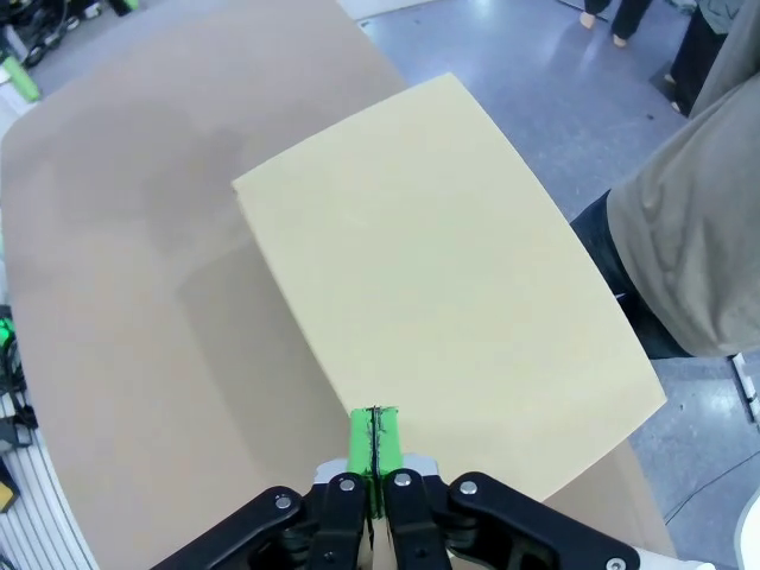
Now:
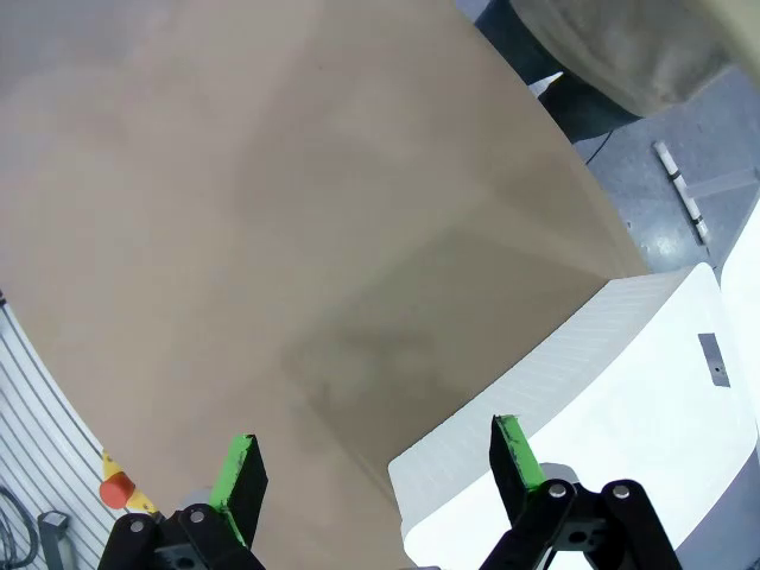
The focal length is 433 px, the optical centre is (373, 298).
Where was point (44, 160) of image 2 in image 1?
[103, 299]
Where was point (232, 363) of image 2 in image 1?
hidden
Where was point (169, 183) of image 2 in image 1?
[213, 375]
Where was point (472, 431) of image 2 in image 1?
out of view
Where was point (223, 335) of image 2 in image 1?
hidden
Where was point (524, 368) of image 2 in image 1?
out of view
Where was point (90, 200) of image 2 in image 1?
[140, 360]
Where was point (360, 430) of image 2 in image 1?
out of view
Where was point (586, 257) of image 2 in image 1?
hidden
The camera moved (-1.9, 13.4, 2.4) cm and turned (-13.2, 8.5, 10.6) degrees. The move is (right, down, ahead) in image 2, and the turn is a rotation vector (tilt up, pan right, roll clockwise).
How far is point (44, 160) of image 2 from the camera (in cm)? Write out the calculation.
Same point in image 1: (103, 299)
Lens distortion: too large to triangulate
Depth ≈ 39.7 cm
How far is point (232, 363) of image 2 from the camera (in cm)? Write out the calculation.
Same point in image 1: hidden, so can't triangulate
Depth ≈ 39.3 cm
